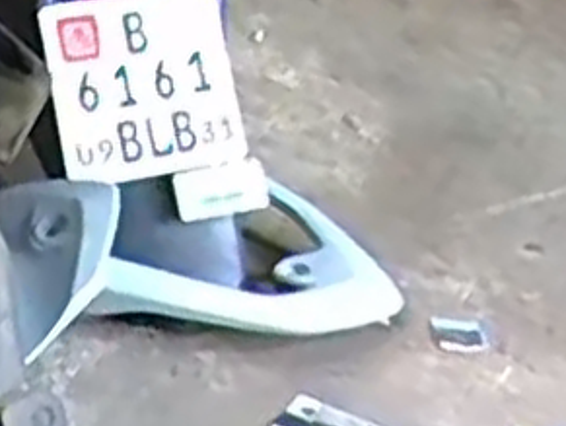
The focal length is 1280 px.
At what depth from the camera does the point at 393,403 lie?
1.124m

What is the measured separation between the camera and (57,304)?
1.045 meters

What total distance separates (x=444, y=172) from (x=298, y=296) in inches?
16.42

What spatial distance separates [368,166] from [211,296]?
43.5cm

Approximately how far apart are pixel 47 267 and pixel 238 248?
0.210 metres

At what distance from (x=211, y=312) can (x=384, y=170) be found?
443 mm

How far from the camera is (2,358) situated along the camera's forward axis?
0.684 m

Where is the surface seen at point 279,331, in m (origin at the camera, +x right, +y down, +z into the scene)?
(-0.004, 0.107, 1.182)

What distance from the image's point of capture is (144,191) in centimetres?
114.5

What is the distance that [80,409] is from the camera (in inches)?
40.95

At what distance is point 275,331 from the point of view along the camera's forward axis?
118.3cm

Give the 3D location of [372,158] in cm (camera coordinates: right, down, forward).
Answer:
(10.4, -6.4, 152.3)

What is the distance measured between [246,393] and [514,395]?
0.782 ft

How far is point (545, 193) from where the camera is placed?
1.514 metres

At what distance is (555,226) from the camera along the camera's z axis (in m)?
1.431

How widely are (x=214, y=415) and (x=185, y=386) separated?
1.74 inches

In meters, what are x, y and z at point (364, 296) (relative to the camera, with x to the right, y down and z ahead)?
(0.077, 0.080, 1.262)

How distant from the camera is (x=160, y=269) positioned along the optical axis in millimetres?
1101
